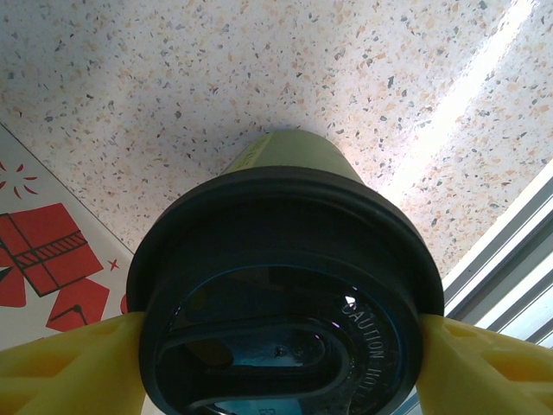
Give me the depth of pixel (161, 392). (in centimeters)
Roughly 9 cm from the viewpoint.
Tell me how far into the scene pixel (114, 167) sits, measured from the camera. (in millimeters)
About 196 mm.
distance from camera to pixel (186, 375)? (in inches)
Roughly 4 in.
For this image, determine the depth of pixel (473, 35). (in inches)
About 6 in.
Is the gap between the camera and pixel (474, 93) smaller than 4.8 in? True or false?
False
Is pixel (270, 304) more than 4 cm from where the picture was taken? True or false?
True
